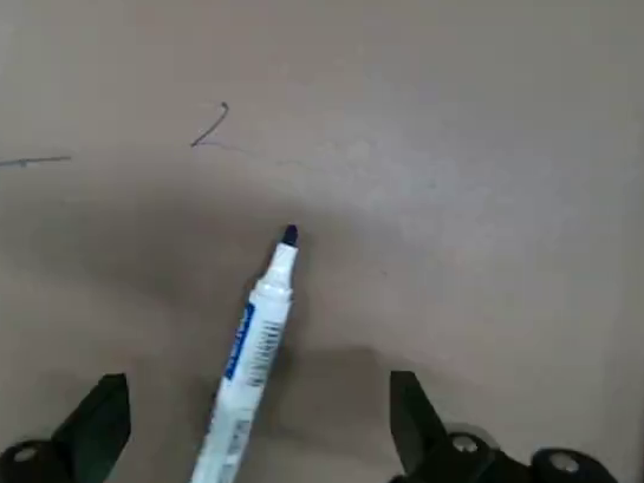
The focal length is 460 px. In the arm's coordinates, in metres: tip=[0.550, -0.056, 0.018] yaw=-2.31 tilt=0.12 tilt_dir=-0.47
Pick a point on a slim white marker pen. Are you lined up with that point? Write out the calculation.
Slim white marker pen: pixel (246, 385)
Spot straight below the gripper: (265, 370)
Error right in the picture ~ -0.006 m
Error up in the picture ~ -0.005 m
Picture right, in the arm's axes = (cos(yaw), sin(yaw)) = (cos(-2.31), sin(-2.31)) = (-0.674, -0.739)
Picture up, in the arm's axes = (-sin(yaw), cos(yaw)) = (0.739, -0.674)
Move = error right * picture right + error up * picture up = -0.006 * (-0.674, -0.739) + (-0.005) * (0.739, -0.674) = (0.000, 0.008) m
New position = tip + move = (0.550, -0.056) + (0.000, 0.008) = (0.550, -0.048) m
Distance to move = sqrt(0.000**2 + 0.008**2) = 0.008 m
Lined up (within 0.02 m)? 0.008 < 0.02, so yes
